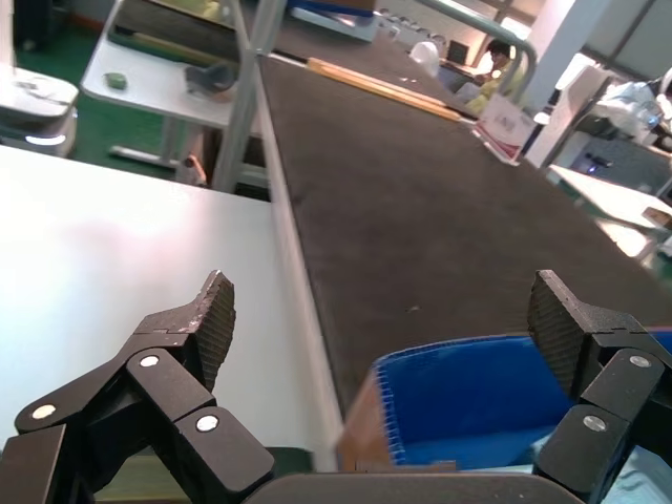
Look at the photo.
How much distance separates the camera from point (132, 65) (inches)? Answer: 51.9 inches.
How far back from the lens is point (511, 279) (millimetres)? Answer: 562 millimetres.
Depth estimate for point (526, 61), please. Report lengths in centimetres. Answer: 115.9 centimetres.
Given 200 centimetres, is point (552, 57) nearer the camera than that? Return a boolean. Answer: False
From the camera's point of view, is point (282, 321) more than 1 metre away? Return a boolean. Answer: False
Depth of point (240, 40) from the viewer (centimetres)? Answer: 110.7 centimetres.
